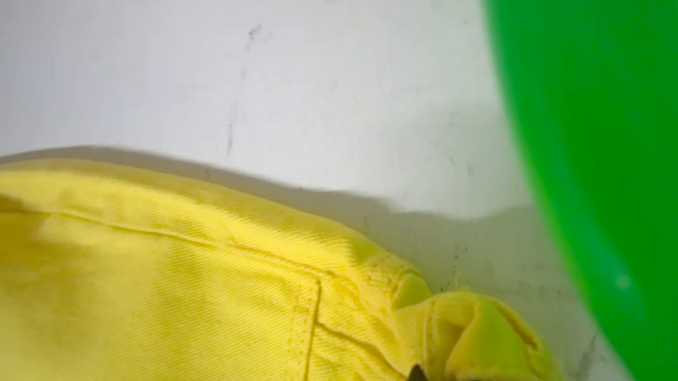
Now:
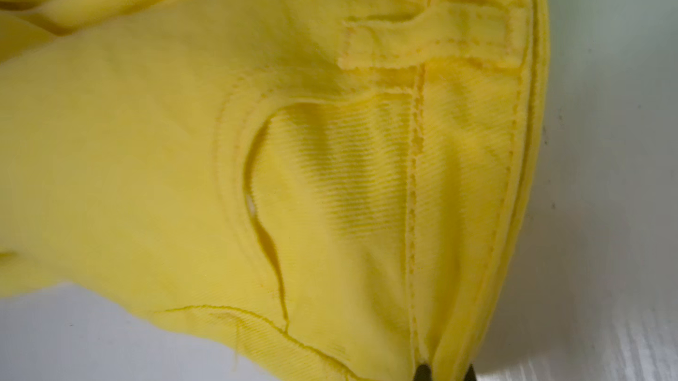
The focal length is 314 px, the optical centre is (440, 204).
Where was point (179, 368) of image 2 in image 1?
out of view
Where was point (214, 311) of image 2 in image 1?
out of view
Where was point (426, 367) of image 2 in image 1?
on the gripper
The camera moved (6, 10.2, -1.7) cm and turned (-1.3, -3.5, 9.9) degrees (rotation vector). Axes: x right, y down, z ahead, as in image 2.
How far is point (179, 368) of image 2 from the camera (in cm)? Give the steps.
In image 1: out of view, so can't triangulate
Depth ~ 15.9 cm
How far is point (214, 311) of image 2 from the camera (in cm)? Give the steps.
In image 1: out of view, so can't triangulate
Depth ~ 14.1 cm
